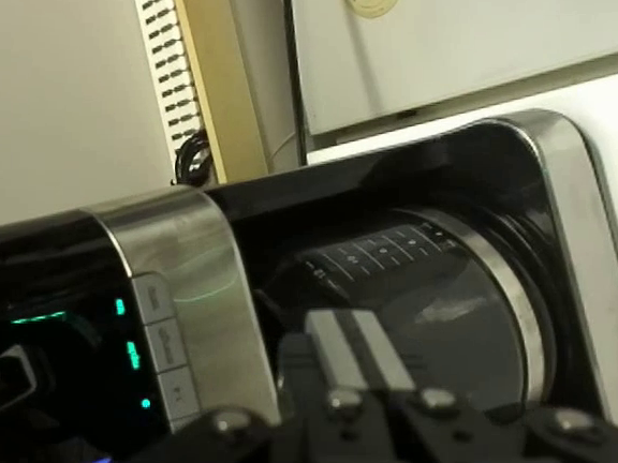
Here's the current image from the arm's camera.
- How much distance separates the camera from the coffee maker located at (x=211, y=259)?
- 10.7 inches.
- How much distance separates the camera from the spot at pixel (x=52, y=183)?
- 24.8 inches.
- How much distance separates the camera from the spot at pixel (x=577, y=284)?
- 15.4 inches.
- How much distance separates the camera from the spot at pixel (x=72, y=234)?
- 10.0 inches.
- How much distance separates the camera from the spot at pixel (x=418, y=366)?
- 13.9 inches.
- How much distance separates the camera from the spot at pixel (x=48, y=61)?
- 25.0 inches.
